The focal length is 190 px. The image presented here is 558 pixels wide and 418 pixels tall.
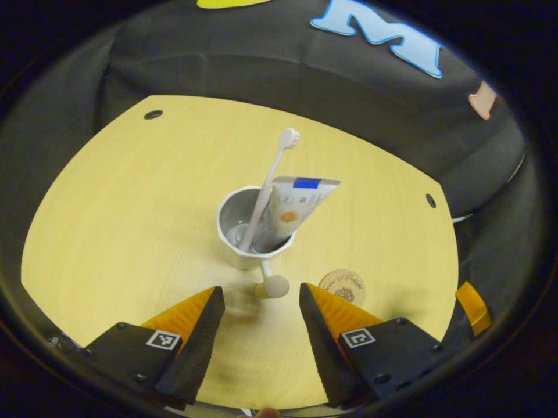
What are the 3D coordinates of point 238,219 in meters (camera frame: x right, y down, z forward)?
(-0.060, 0.018, 0.266)

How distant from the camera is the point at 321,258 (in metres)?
0.30

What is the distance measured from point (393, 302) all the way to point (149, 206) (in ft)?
1.70

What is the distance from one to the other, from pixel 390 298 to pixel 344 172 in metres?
0.34

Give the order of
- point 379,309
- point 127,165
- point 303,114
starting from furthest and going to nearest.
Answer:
1. point 303,114
2. point 127,165
3. point 379,309

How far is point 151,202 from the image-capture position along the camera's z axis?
28.0 centimetres

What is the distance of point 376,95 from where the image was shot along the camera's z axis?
1.349 ft

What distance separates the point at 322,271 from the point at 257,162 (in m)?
0.28

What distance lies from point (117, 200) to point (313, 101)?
612 millimetres

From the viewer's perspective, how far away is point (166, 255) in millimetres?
241

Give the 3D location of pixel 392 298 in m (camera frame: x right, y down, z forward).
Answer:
(0.238, 0.202, 0.286)

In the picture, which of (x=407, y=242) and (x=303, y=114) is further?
(x=303, y=114)

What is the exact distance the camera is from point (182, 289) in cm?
22.0

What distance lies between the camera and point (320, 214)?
351 millimetres

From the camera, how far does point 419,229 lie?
0.41m

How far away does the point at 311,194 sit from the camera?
141mm

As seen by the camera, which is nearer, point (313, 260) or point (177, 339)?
point (177, 339)

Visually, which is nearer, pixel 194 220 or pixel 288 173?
pixel 194 220

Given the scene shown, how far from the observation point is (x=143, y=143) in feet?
1.14

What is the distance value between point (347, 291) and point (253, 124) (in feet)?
1.64

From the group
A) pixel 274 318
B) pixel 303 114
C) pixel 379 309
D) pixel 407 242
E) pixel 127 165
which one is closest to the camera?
pixel 274 318

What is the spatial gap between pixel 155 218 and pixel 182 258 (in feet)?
0.31

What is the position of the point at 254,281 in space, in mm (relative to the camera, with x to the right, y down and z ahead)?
(-35, 123, 256)
